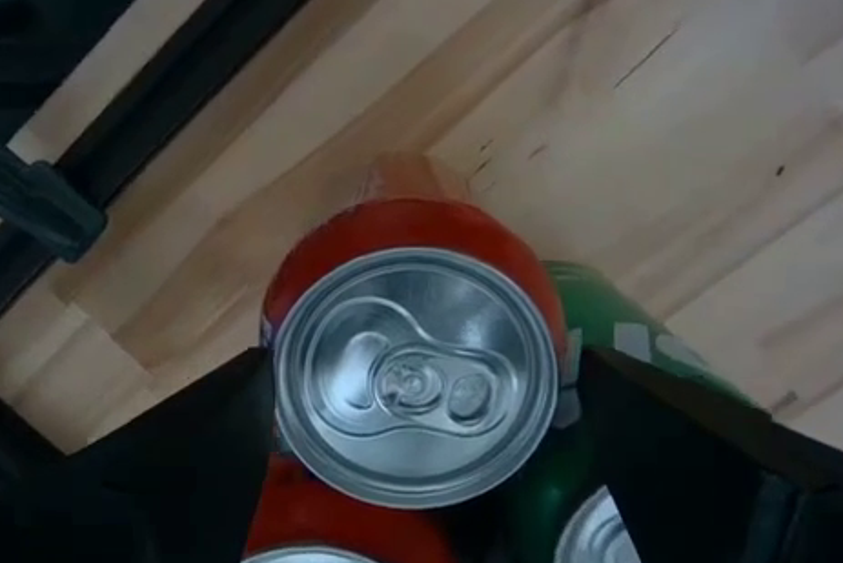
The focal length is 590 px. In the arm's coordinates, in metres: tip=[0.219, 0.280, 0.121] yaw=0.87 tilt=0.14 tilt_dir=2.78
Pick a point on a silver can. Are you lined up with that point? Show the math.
Silver can: pixel (419, 359)
Spot straight below the gripper: (422, 378)
Offset right in the picture ~ -0.001 m
Offset up in the picture ~ 0.004 m
Picture right, in the arm's axes = (cos(yaw), sin(yaw)) = (cos(0.87), sin(0.87)) = (0.645, 0.764)
Picture up, in the arm's axes = (-sin(yaw), cos(yaw)) = (-0.764, 0.645)
Move = offset right * picture right + offset up * picture up = -0.001 * (0.645, 0.764) + 0.004 * (-0.764, 0.645) = (-0.004, 0.002) m
New position = tip + move = (0.219, 0.280) + (-0.004, 0.002) = (0.215, 0.282) m
Distance to move = sqrt((-0.004)**2 + 0.002**2) = 0.004 m
Lined up (within 0.02 m)? 0.004 < 0.02, so yes
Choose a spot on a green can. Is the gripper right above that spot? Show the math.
Green can: pixel (552, 491)
Spot straight below the gripper: (422, 378)
Offset right in the picture ~ 0.027 m
Offset up in the picture ~ -0.028 m
Picture right, in the arm's axes = (cos(yaw), sin(yaw)) = (cos(0.87), sin(0.87)) = (0.645, 0.764)
Picture up, in the arm's axes = (-sin(yaw), cos(yaw)) = (-0.764, 0.645)
Move = offset right * picture right + offset up * picture up = 0.027 * (0.645, 0.764) + (-0.028) * (-0.764, 0.645) = (0.039, 0.003) m
New position = tip + move = (0.219, 0.280) + (0.039, 0.003) = (0.258, 0.283) m
Distance to move = sqrt(0.039**2 + 0.003**2) = 0.039 m
Lined up (within 0.02 m)? 0.039 >= 0.02, so no
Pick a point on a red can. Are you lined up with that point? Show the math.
Red can: pixel (304, 516)
Spot straight below the gripper: (422, 378)
Offset right in the picture ~ -0.024 m
Offset up in the picture ~ -0.036 m
Picture right, in the arm's axes = (cos(yaw), sin(yaw)) = (cos(0.87), sin(0.87)) = (0.645, 0.764)
Picture up, in the arm's axes = (-sin(yaw), cos(yaw)) = (-0.764, 0.645)
Move = offset right * picture right + offset up * picture up = -0.024 * (0.645, 0.764) + (-0.036) * (-0.764, 0.645) = (0.012, -0.042) m
New position = tip + move = (0.219, 0.280) + (0.012, -0.042) = (0.231, 0.238) m
Distance to move = sqrt(0.012**2 + (-0.042)**2) = 0.044 m
Lined up (within 0.02 m)? 0.044 >= 0.02, so no
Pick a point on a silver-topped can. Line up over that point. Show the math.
Silver-topped can: pixel (596, 560)
Spot straight below the gripper: (422, 378)
Offset right in the picture ~ 0.035 m
Offset up in the picture ~ -0.038 m
Picture right, in the arm's axes = (cos(yaw), sin(yaw)) = (cos(0.87), sin(0.87)) = (0.645, 0.764)
Picture up, in the arm's axes = (-sin(yaw), cos(yaw)) = (-0.764, 0.645)
Move = offset right * picture right + offset up * picture up = 0.035 * (0.645, 0.764) + (-0.038) * (-0.764, 0.645) = (0.052, 0.002) m
New position = tip + move = (0.219, 0.280) + (0.052, 0.002) = (0.271, 0.282) m
Distance to move = sqrt(0.052**2 + 0.002**2) = 0.052 m
Already lined up (within 0.02 m)? 0.052 >= 0.02, so no
